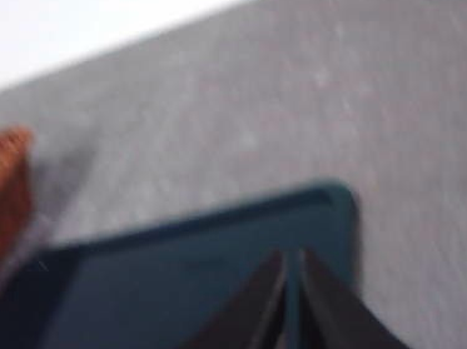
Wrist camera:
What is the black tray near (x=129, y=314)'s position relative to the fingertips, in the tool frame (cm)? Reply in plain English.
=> The black tray near (x=129, y=314) is 9.6 centimetres to the left, 15.4 centimetres down and 17.2 centimetres forward.
